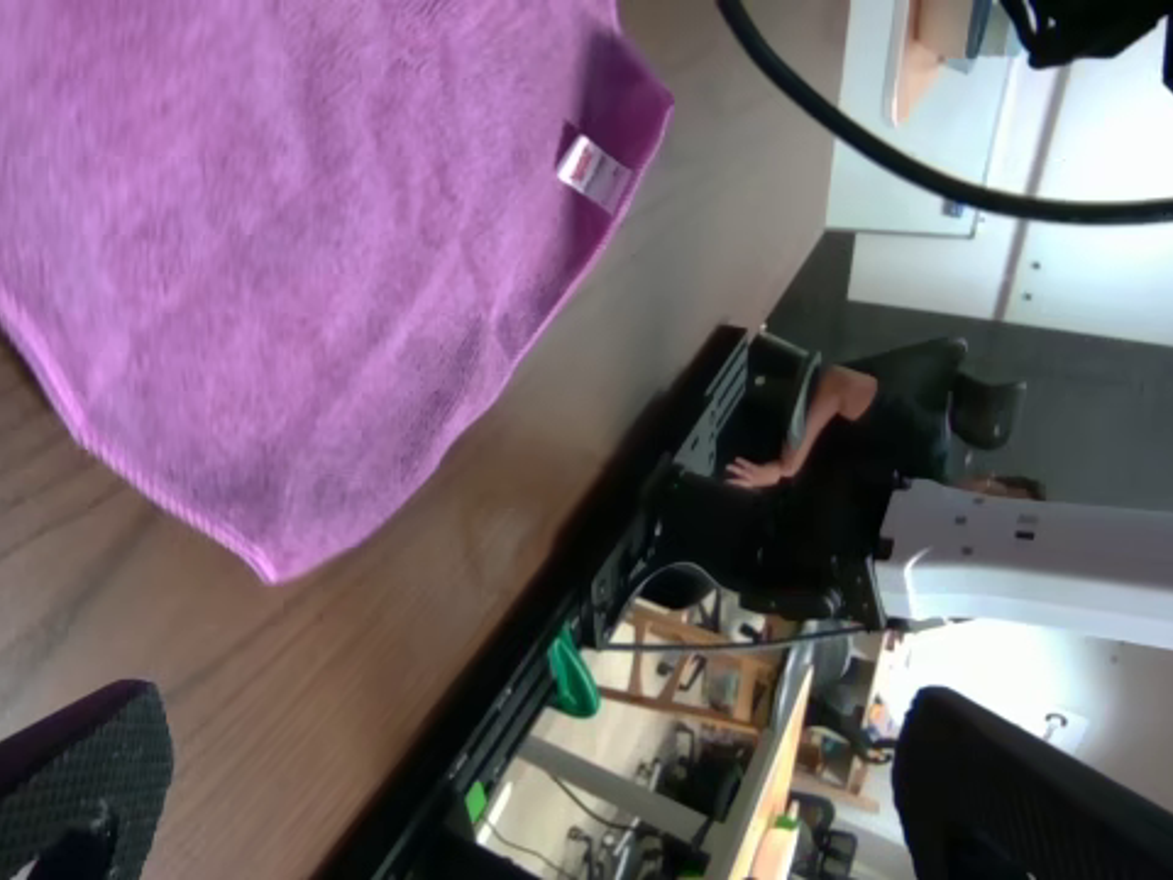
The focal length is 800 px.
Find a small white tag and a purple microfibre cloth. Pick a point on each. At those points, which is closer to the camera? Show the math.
Small white tag: pixel (592, 172), depth ≈ 35.5 cm
Purple microfibre cloth: pixel (250, 211), depth ≈ 21.9 cm
Comparison: 21.9 < 35.5
Answer: purple microfibre cloth
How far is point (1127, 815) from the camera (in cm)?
6.3
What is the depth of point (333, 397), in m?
0.268
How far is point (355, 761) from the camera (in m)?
0.332
